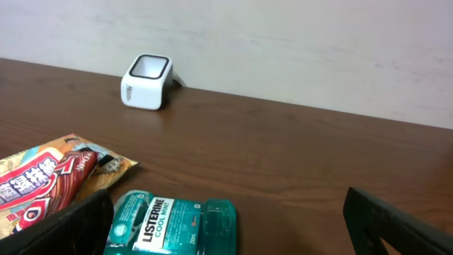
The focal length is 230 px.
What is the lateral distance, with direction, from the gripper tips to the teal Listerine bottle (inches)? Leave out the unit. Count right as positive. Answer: -2.4
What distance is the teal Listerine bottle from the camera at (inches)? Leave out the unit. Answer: 8.7
